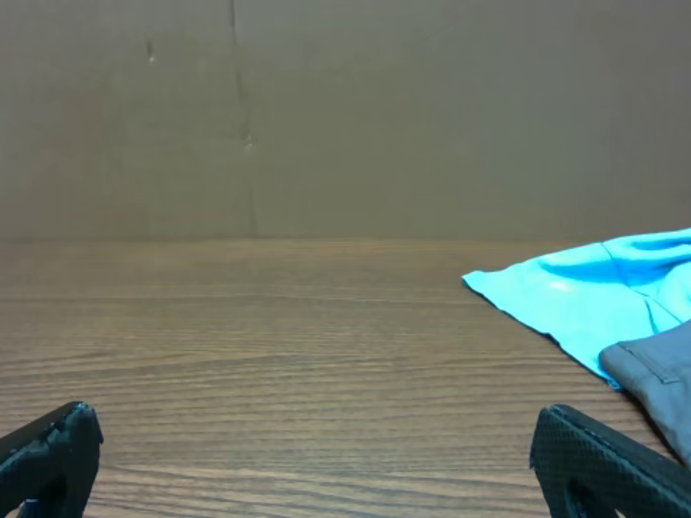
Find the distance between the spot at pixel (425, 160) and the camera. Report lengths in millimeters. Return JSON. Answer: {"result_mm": 588}
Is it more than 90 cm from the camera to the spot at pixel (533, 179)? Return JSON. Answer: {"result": false}
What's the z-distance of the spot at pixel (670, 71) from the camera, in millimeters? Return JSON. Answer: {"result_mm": 544}
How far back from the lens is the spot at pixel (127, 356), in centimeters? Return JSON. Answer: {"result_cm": 40.5}
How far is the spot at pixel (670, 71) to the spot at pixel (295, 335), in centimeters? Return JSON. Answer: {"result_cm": 51.1}
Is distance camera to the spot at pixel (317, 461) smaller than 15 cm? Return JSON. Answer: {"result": false}
